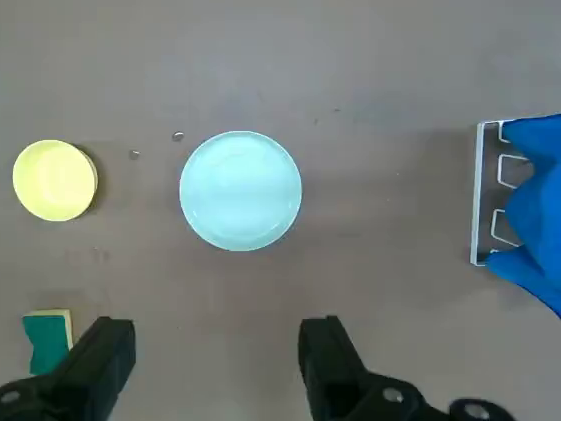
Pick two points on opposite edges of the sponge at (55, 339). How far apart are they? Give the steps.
Actual size ~ 6.4 cm
Endpoints: (32, 343), (71, 337)
Apparent size = sqrt((71 - 32)**2 + (343 - 337)**2) = 39 px
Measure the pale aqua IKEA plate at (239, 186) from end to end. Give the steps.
Actual size ~ 18.5 cm
Endpoints: (179, 191), (301, 191)
Apparent size = 301 - 179 = 122 px
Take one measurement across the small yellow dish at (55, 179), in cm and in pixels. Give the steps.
Actual size ~ 11.8 cm
Endpoints: (55, 140), (55, 220)
Apparent size = 220 - 140 = 80 px
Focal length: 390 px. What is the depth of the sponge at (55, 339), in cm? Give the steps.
Distance = focal length * actual size / apparent size = 390 * 6.4 / 39 = 64.0 cm
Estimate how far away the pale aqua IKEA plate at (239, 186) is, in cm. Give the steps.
Distance = focal length * actual size / apparent size = 390 * 18.5 / 122 = 59.1 cm
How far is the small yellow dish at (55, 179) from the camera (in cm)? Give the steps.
Distance = focal length * actual size / apparent size = 390 * 11.8 / 80 = 57.5 cm
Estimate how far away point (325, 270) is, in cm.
62.8
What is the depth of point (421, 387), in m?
0.669
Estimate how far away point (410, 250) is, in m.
0.621
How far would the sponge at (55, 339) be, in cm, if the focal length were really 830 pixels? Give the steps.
Distance = focal length * actual size / apparent size = 830 * 6.4 / 39 = 136.2 cm
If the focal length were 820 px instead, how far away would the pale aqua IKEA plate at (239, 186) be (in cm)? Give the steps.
Distance = focal length * actual size / apparent size = 820 * 18.5 / 122 = 124.3 cm
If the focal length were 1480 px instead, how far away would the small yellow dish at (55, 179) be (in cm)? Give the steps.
Distance = focal length * actual size / apparent size = 1480 * 11.8 / 80 = 218.3 cm
